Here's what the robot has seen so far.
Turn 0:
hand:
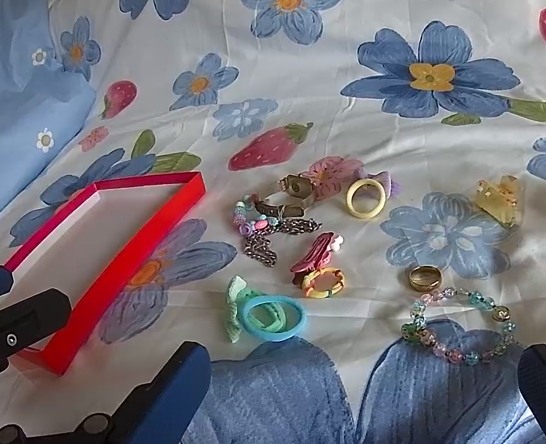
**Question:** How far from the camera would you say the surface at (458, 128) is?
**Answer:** Approx. 0.386 m.

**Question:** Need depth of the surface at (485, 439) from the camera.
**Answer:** Approx. 0.122 m.

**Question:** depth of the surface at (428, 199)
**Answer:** Approx. 0.304 m.

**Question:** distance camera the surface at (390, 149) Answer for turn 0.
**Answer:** Approx. 0.387 m.

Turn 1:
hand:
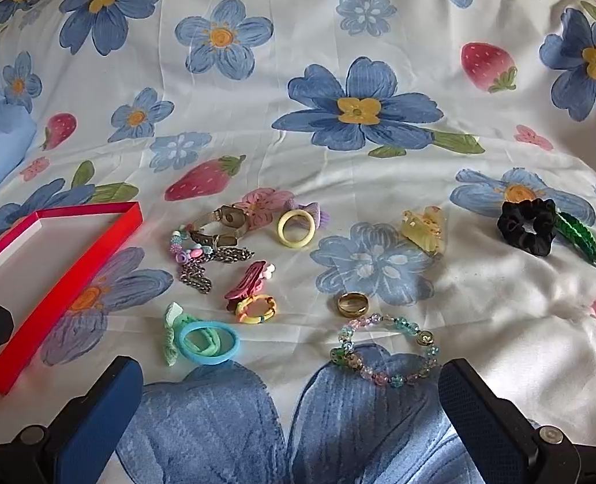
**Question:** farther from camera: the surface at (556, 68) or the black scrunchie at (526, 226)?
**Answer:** The surface at (556, 68).

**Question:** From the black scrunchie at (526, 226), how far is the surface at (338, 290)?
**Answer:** Approx. 0.198 m.

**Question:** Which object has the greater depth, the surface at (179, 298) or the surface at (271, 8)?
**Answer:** The surface at (271, 8).

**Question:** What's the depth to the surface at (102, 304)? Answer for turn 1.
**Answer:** Approx. 0.283 m.

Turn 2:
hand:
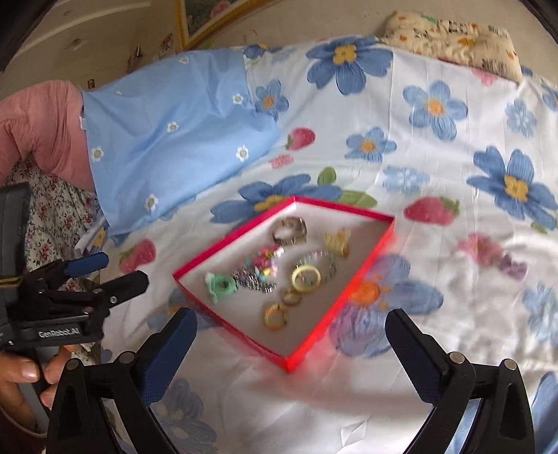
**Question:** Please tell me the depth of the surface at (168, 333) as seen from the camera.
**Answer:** Approx. 0.077 m.

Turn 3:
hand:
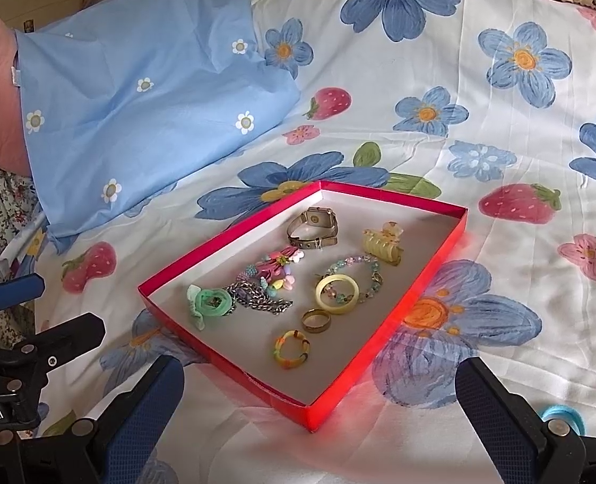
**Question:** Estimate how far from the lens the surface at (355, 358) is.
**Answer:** Approx. 0.178 m.

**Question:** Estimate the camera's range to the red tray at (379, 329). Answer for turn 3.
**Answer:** Approx. 0.197 m.

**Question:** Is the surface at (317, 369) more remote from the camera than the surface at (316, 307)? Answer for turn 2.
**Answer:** Nope.

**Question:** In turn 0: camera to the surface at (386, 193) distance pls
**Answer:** Approx. 0.313 m.

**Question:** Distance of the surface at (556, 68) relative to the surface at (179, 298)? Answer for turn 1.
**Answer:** Approx. 0.755 m.

